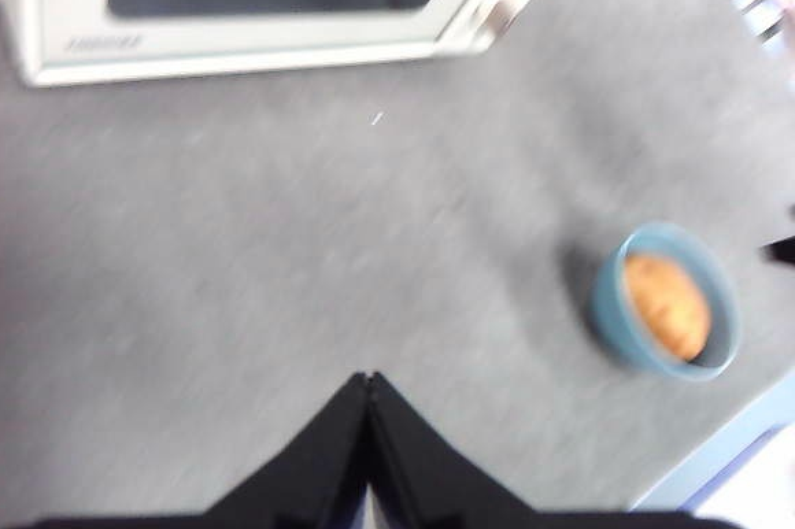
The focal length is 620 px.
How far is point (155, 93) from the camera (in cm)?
42.3
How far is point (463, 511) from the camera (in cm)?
7.8
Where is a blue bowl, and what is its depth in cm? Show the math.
Position in the image: (620, 325)
Opposite edges: (613, 252), (727, 365)
Size in pixels = sqrt((727 - 613)^2 + (365 - 252)^2) = 161 px
True size ≈ 11.9 cm
Distance = focal length * true size / size in pixels = 620 * 11.9 / 161 = 45.8 cm
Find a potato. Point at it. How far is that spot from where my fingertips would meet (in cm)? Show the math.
Where the fingertips would meet: pixel (371, 417), depth ≈ 12.3 cm
Potato: pixel (672, 304), depth ≈ 47.2 cm
Forward = object depth - fingertip depth = 47.2 - 12.3 = 34.9 cm
Right of the fingertips ≈ 22.9 cm
Down from the fingertips ≈ -0.2 cm
Straight-line distance = sqrt(forward^2 + right^2 + down^2) = sqrt(34.9^2 + 22.9^2 + (-0.2)^2) = 41.7 cm
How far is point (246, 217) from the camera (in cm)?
41.5
